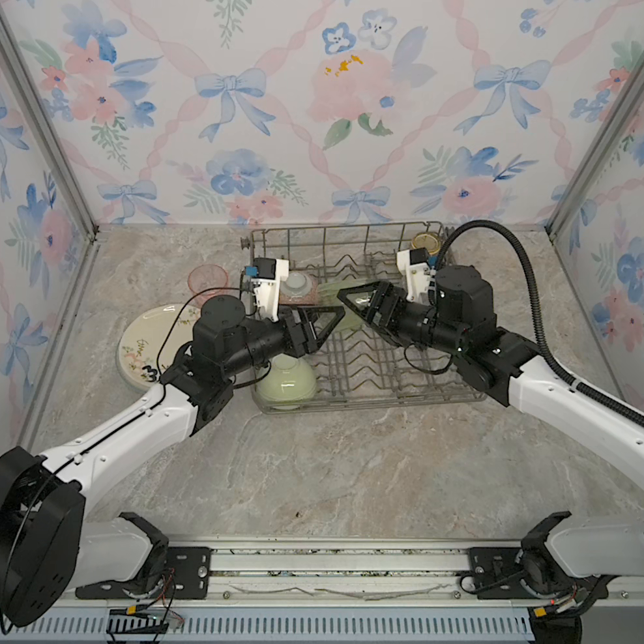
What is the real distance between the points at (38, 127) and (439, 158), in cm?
86.7
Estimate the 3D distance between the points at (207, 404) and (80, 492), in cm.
19.5
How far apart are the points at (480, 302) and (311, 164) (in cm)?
63.5
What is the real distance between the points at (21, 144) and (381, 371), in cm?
85.4
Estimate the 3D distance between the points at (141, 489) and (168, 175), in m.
0.679
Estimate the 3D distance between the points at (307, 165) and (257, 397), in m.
0.548
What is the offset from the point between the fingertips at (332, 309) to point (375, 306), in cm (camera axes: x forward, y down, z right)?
-6.4, -0.8, 5.6
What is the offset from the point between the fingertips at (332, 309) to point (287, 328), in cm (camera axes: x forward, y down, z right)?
-8.5, 2.1, -6.8
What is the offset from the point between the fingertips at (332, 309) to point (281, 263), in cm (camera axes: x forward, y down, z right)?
-5.2, -7.0, -7.6
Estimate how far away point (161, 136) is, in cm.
106.5
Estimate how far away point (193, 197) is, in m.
1.197
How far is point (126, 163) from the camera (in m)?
1.120
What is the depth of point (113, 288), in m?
1.111
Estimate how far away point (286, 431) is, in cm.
90.3
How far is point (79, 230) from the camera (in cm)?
123.2
